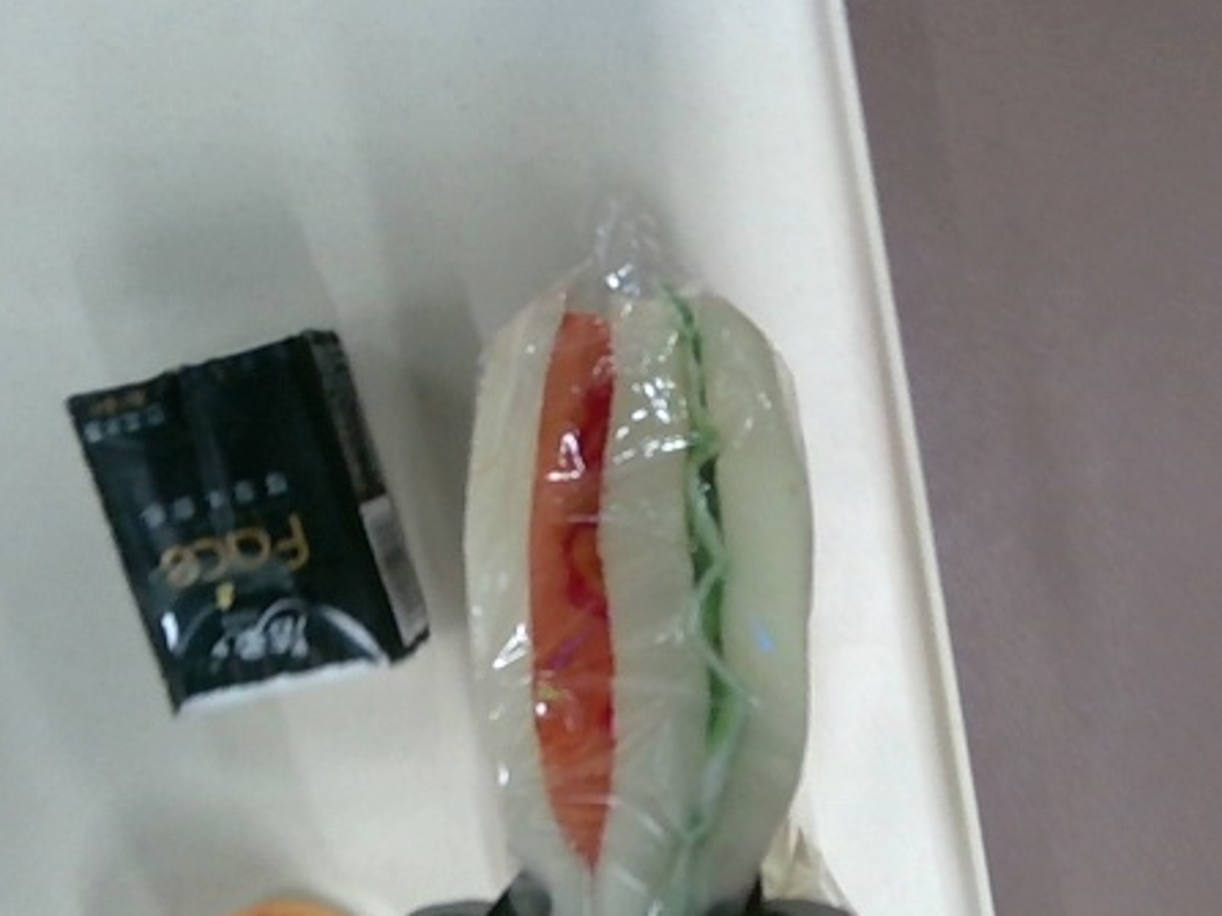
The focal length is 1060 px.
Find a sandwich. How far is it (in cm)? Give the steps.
Position in the image: (638, 594)
Endpoints: (474, 674), (807, 674)
Size in pixels = 807 − 474 = 333 px
Physical size ≈ 4.6 cm
Depth = focal length × physical size ÷ size in pixels = 1060 × 4.6 ÷ 333 = 14.6 cm
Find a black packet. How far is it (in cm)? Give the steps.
Position in the image: (252, 553)
Endpoints: (201, 365), (305, 676)
Size in pixels = √((305 − 201)² + (676 − 365)²) = 328 px
Physical size ≈ 6.8 cm
Depth = focal length × physical size ÷ size in pixels = 1060 × 6.8 ÷ 328 = 22.0 cm
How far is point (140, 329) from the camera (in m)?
0.24
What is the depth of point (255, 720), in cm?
25.2
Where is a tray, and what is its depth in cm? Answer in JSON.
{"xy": [168, 159], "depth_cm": 23.4}
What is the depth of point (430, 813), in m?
0.26
